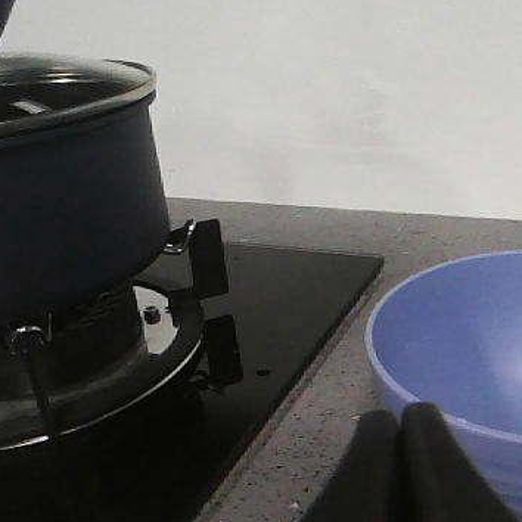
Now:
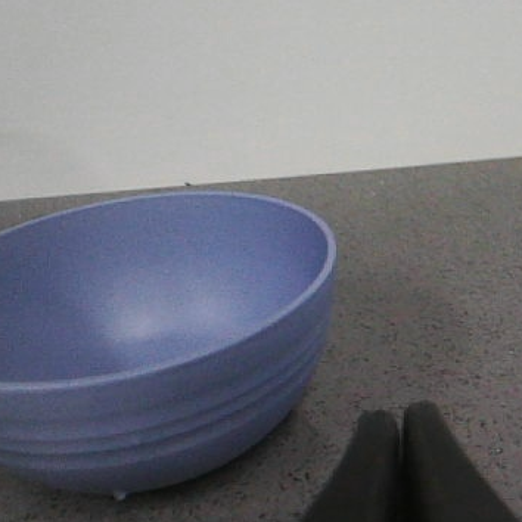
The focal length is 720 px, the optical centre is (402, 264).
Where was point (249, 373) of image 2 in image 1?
out of view
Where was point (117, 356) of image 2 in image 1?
[501, 390]
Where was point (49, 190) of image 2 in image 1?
[422, 209]
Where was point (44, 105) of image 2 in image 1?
[436, 135]
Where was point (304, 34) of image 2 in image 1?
out of view
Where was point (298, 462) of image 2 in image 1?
out of view
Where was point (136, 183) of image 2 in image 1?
[496, 213]
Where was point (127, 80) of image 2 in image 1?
[510, 120]
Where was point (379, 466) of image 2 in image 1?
on the gripper
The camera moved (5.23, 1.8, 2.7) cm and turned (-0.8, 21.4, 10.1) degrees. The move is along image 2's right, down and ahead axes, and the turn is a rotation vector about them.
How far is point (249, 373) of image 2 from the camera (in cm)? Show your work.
In image 1: out of view, so can't triangulate
Depth ≈ 21.6 cm
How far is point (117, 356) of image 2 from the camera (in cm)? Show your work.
In image 1: (501, 390)
Lens distortion: small
Corrected for the turn = (501, 390) rotated by (0.8, -21.4, -10.1) degrees = (250, 386)
Shift in x = 250 − 117 = 133 px
Pixels from centre = 250 − 402 = -152 px
Depth = (focal length × move right − pixels from centre × move ahead) ÷ shift = (720 × 5.23 − (-152) × 2.7) ÷ 133 = (3765.6 − (-410.4)) ÷ 133 = 4176 ÷ 133 = 31.4 cm
